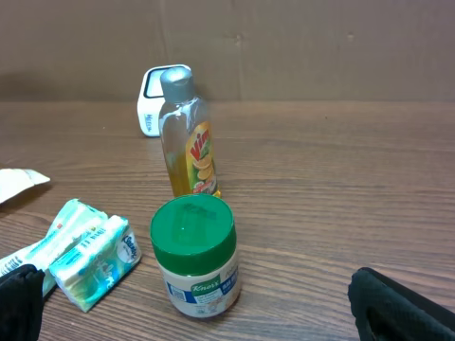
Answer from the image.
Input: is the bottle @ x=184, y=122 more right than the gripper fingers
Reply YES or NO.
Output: NO
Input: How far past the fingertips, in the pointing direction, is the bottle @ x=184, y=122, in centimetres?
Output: 21.7 cm
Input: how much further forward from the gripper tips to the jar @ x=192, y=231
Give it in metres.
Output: 0.115 m
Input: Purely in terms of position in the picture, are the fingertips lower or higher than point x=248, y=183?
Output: lower
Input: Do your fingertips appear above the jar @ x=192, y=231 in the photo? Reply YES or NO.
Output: NO
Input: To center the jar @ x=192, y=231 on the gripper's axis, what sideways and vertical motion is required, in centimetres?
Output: left 0.9 cm and down 6.5 cm
